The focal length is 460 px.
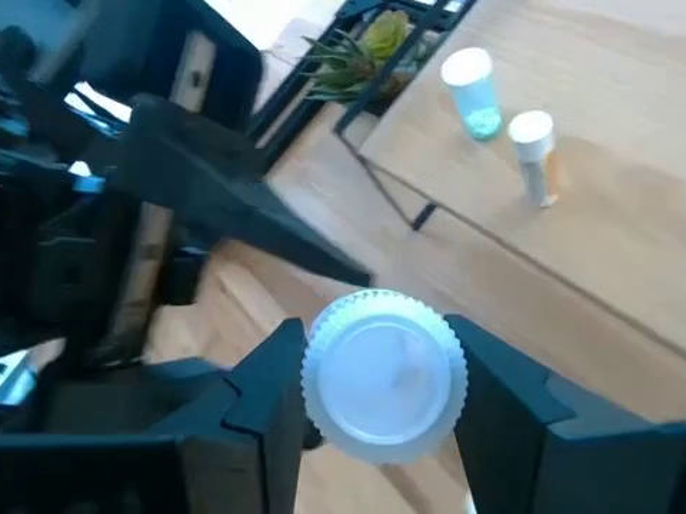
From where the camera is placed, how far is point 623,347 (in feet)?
1.208

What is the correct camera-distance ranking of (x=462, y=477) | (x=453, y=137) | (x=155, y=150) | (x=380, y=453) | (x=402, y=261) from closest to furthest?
(x=380, y=453)
(x=155, y=150)
(x=453, y=137)
(x=462, y=477)
(x=402, y=261)

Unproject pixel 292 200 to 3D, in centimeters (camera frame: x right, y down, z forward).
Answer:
(-6.3, -7.0, 57.4)

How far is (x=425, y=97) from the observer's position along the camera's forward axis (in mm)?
354

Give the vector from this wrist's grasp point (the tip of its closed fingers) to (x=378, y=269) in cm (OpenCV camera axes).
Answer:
(2.8, -0.6, 37.8)

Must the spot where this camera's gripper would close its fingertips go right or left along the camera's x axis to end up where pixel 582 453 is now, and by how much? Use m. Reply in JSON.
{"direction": "right", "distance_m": 0.020}

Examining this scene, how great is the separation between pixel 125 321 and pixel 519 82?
29.6 centimetres

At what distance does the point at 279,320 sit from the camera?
0.519 metres

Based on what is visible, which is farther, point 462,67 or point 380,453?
point 462,67

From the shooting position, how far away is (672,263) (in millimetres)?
243

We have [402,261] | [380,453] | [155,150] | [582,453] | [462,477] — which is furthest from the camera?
[402,261]

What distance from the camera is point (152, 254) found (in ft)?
0.515

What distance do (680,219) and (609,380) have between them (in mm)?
167

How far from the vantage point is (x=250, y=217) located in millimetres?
142

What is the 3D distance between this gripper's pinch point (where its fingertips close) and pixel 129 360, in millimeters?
99

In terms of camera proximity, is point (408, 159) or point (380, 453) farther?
point (408, 159)

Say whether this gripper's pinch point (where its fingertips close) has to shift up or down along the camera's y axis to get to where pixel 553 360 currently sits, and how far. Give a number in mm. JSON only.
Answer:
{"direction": "down", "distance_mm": 67}

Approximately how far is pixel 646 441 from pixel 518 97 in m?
0.317

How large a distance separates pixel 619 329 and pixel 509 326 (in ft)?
0.275

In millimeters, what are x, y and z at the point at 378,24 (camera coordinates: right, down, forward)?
(38, -254, 508)

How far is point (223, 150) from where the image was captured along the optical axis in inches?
6.43

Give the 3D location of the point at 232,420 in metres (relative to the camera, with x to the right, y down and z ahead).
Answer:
(-0.015, 0.022, 0.061)

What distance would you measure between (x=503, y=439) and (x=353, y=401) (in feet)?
0.087

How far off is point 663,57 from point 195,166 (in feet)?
0.975

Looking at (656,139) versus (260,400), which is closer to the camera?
(260,400)

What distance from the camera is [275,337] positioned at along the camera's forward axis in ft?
0.304

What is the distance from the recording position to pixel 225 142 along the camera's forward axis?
167 millimetres
